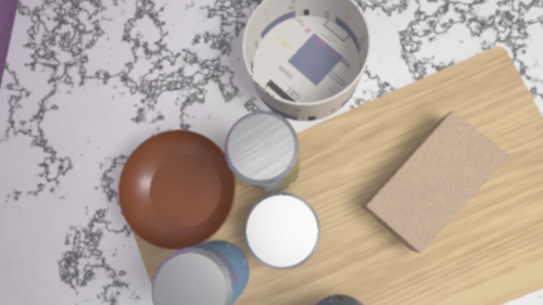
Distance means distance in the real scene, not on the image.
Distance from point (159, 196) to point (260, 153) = 18 centimetres
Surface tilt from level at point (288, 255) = 0°
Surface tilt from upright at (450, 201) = 90°
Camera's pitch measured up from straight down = 11°
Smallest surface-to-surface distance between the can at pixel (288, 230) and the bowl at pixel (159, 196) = 2 centimetres
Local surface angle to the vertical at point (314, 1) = 0°
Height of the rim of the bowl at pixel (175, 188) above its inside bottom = 3 centimetres
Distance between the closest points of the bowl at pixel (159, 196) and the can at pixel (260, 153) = 1 centimetre
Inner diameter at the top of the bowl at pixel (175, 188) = 13 centimetres
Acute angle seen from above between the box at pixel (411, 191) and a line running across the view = 47°
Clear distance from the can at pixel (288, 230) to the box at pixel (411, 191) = 5 centimetres
